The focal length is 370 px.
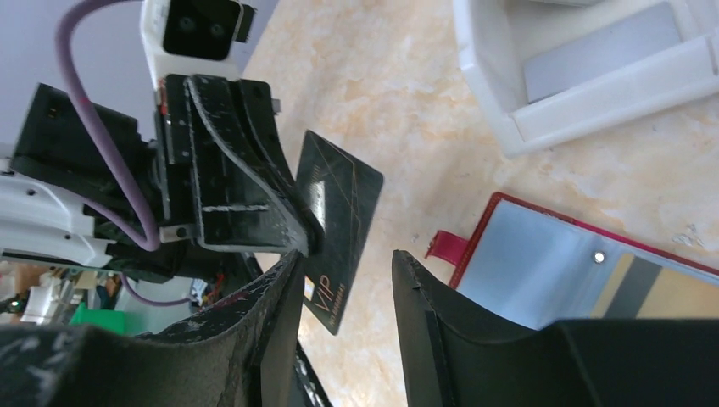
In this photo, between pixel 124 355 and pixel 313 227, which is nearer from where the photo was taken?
pixel 124 355

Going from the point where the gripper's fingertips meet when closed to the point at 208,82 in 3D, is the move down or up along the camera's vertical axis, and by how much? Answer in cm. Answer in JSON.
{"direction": "up", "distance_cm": 9.1}

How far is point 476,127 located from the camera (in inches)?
11.54

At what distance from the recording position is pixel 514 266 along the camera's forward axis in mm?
236

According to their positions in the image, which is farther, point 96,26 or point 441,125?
point 96,26

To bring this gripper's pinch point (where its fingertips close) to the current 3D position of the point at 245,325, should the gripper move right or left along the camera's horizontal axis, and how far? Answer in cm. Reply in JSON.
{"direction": "left", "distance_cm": 1.9}

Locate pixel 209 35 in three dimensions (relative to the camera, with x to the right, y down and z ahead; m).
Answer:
(-0.092, -0.104, 0.222)

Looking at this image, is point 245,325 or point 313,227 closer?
point 245,325

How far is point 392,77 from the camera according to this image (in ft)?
1.242

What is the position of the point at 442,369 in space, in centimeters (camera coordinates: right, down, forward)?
(1.5, 3.0, 6.7)

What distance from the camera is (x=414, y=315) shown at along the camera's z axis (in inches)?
3.79

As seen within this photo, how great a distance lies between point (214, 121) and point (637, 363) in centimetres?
20.9

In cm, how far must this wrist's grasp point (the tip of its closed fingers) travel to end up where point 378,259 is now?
18.5

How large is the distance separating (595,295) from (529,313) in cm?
3.8

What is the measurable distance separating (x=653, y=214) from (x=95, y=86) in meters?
0.732

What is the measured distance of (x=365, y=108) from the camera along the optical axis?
395 mm

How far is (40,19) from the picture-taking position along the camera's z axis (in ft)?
1.686

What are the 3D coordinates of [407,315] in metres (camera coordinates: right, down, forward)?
(0.014, 0.032, 0.107)

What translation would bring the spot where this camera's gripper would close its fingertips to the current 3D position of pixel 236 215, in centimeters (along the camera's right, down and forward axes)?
(-6.8, -1.5, 6.3)

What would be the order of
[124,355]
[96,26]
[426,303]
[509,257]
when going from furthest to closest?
[96,26] > [509,257] > [426,303] > [124,355]

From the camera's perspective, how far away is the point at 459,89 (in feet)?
1.033

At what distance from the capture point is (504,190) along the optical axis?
265mm

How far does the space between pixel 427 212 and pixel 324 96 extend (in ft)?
0.756

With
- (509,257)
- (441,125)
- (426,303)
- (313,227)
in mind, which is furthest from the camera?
(441,125)

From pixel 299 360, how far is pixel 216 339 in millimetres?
337

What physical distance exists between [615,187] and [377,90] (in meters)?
0.246

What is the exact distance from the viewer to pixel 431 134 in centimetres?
32.4
